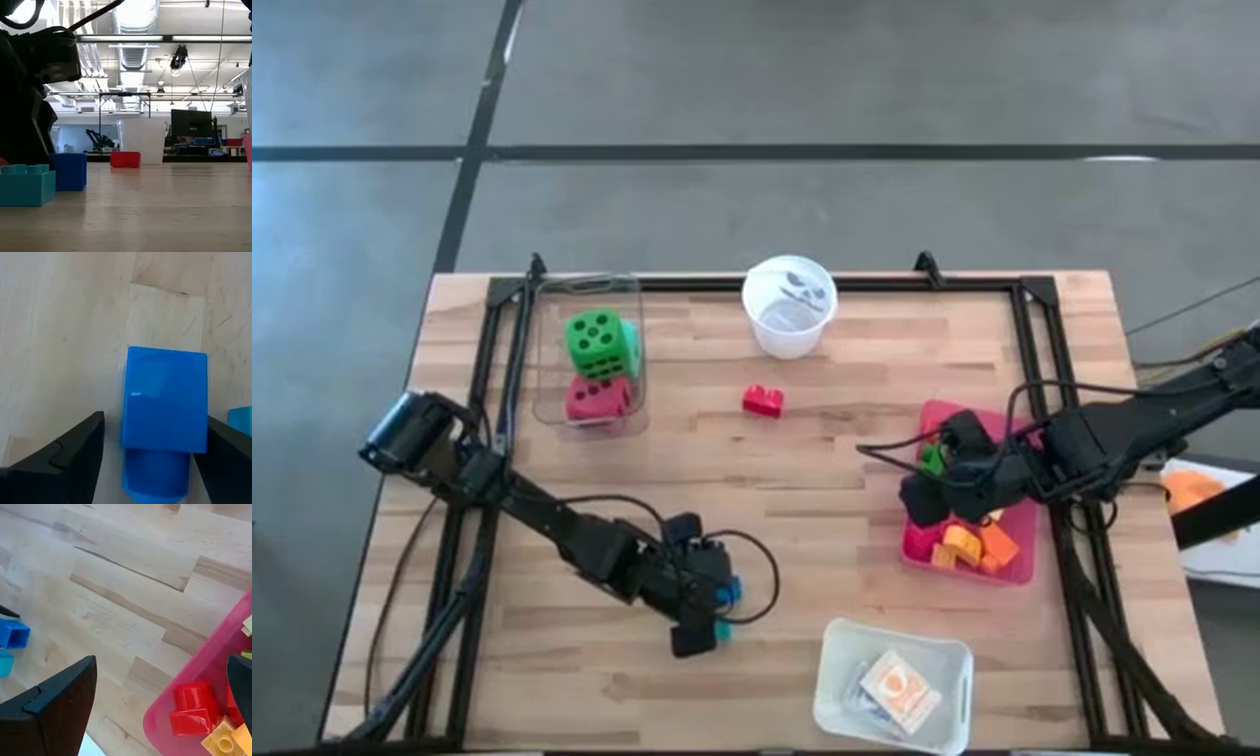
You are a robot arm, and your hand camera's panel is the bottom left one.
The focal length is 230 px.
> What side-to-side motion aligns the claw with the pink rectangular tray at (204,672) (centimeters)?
right 4.9 centimeters
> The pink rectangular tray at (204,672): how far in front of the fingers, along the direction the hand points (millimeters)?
approx. 109 millimeters
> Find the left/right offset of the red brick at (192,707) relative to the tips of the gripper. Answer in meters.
right 0.027 meters
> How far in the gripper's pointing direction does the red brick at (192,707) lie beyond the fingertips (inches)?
approx. 2.2 inches
